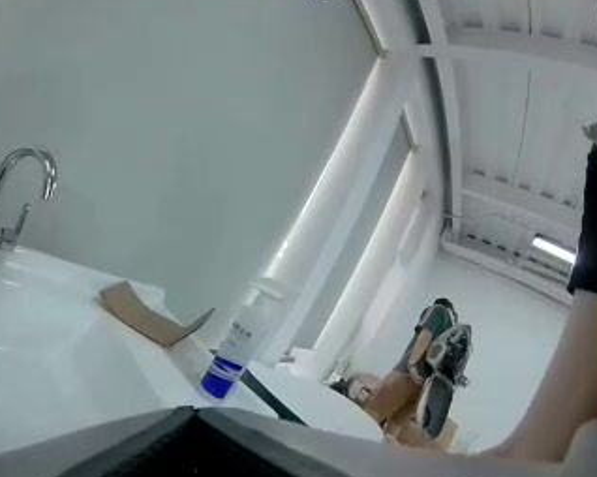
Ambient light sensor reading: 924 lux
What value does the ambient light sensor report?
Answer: The ambient light sensor reports 924 lux.
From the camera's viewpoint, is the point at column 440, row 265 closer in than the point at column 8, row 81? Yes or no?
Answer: No
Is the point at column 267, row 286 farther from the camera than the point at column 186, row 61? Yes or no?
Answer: No
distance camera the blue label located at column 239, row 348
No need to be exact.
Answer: 45 cm
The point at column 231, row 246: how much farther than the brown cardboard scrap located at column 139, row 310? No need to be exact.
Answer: 68 cm
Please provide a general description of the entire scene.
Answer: The tilted view shows a bright room with pale walls, a white ceiling and a white basin with a chrome faucet. A piece of brown cardboard and a clear and blue bottle are near the basin, while a person's bare arm is visible at the right. In the background, there are cardboard boxes and what appears to be another figure or a piece of equipment in green and grey.
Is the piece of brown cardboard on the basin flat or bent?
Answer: The piece of brown cardboard is bent, with its end curving upward.
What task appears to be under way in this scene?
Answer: The task appears to involve tidying or handling items around a washbasin, although the photo does not make the exact action certain.
